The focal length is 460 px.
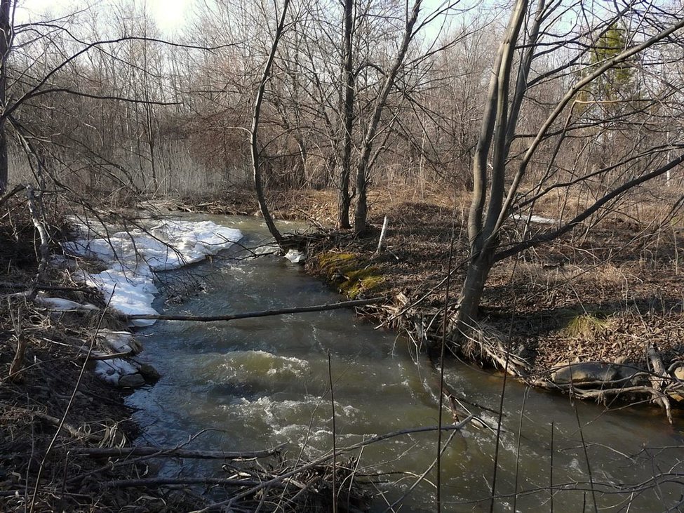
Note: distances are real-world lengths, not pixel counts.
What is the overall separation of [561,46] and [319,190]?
40.8ft

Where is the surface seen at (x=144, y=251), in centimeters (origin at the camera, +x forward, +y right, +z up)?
(1057, -457, 11)

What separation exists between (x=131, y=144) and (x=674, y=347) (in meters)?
19.9

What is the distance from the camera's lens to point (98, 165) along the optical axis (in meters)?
5.42

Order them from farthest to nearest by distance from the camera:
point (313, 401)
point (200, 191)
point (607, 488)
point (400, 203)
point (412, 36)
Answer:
point (200, 191)
point (400, 203)
point (412, 36)
point (313, 401)
point (607, 488)

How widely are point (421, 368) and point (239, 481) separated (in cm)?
382

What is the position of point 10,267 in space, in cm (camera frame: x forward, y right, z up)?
(695, -504, -16)

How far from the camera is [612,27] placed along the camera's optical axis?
16.0 feet

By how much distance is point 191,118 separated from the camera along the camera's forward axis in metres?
19.2

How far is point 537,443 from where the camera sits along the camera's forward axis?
16.6 ft

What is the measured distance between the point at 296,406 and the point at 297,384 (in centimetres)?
50

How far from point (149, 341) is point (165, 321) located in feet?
2.80

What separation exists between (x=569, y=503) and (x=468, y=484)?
0.91 metres

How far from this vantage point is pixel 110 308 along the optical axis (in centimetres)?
692

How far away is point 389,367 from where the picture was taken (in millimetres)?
6613

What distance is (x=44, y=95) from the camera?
7566 mm

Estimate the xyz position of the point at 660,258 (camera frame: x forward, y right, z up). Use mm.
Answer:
(8359, 5819, -38)

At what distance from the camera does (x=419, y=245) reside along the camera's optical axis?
10.2m

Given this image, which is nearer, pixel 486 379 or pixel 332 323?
pixel 486 379

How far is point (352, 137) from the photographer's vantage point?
1062 centimetres

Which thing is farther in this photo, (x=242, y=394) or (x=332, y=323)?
(x=332, y=323)

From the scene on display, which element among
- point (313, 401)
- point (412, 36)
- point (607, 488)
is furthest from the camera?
point (412, 36)
